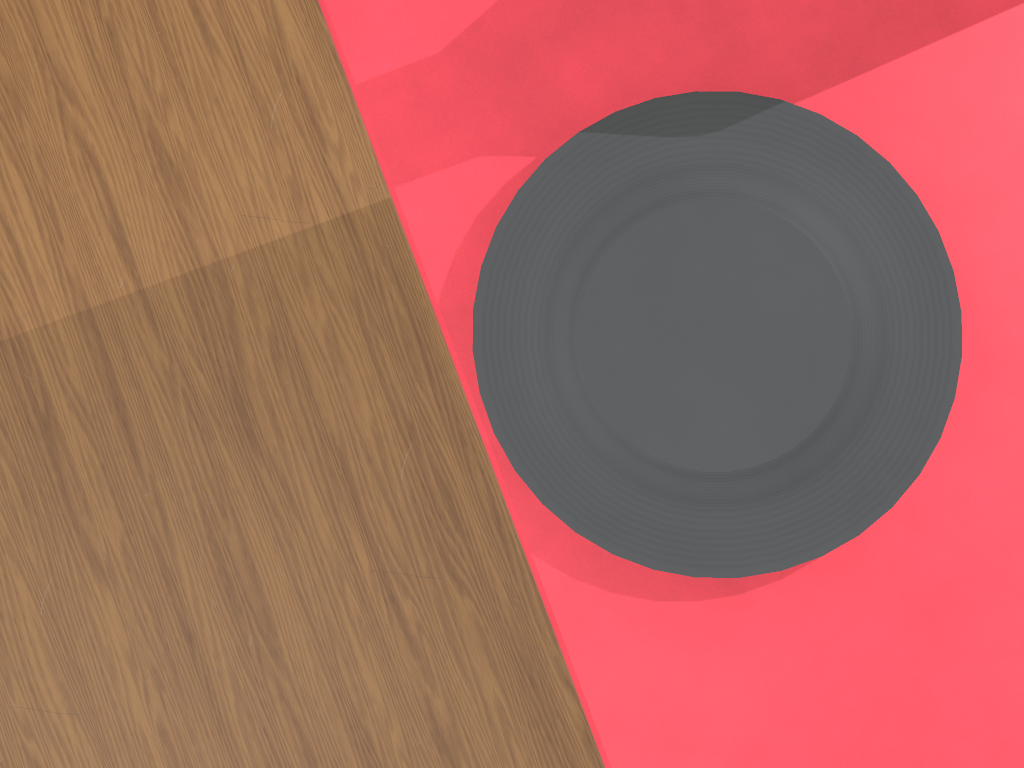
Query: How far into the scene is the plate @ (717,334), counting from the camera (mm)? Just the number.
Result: 752
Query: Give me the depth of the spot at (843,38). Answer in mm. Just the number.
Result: 766
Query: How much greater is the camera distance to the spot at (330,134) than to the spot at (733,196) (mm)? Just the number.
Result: 842
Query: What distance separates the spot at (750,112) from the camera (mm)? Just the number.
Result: 749
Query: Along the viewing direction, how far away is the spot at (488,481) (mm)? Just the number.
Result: 1574
